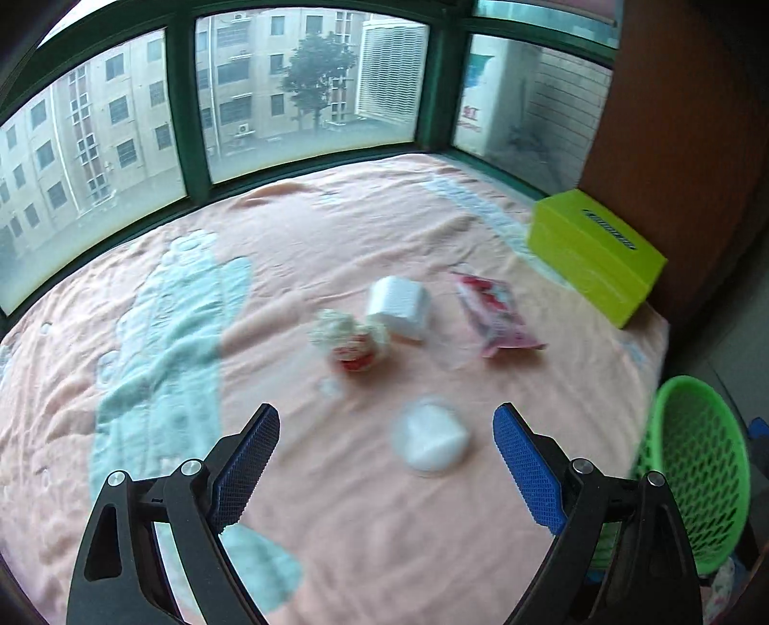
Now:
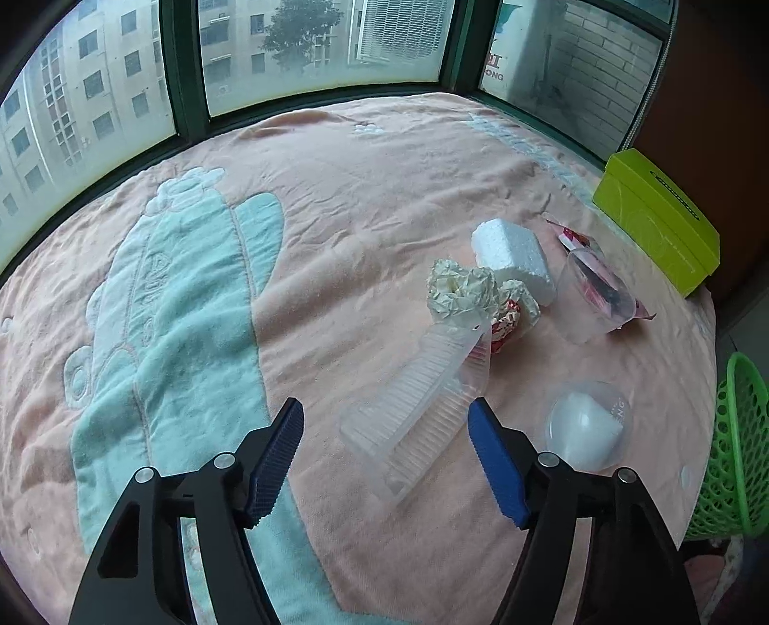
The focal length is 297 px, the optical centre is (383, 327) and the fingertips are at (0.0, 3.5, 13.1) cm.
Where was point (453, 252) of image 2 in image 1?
[358, 302]
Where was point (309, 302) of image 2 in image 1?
[253, 335]
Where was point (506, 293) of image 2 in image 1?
[358, 329]
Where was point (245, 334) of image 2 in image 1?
[215, 351]
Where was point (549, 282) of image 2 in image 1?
[417, 322]
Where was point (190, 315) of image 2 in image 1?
[184, 337]
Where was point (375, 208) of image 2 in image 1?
[312, 271]
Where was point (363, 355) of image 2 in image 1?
[276, 368]
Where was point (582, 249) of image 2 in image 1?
[473, 293]
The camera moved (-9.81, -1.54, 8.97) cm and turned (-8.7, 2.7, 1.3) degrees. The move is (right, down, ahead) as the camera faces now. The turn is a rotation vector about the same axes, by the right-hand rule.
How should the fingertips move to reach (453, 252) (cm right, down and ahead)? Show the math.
Same point in image 1: (358, 302)
Lens distortion: small
Corrected for the turn = (358, 302) rotated by (8.7, -2.7, -1.3) degrees = (342, 256)
Shift in x = 342 - 453 = -111 px
Pixels from centre = 342 - 383 = -41 px
Depth = (focal length * move right - pixels from centre * move ahead) / shift = (297 * (-9.81) - (-41) * 8.97) / (-111) = (-2913.57 - (-367.77)) / (-111) = -2545.8 / (-111) = 22.9 cm
Right of the camera: about 5.7 cm
Down from the camera: about -6.0 cm
From the fingertips = (right, down, depth) - fingertips = (5.7, -6.0, 22.9) - (0.0, 3.5, 13.1) = (5.7, -9.5, 9.8) cm
Between the fingers? no
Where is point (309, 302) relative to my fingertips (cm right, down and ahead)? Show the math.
Same point in image 1: (253, 335)
Lens distortion: too large to triangulate
Depth by eye: about 18.3 cm
Right of the camera: about -4.7 cm
Down from the camera: about -1.6 cm
From the fingertips = (right, down, depth) - fingertips = (-4.7, -1.6, 18.3) - (0.0, 3.5, 13.1) = (-4.7, -5.1, 5.2) cm
Between the fingers? no
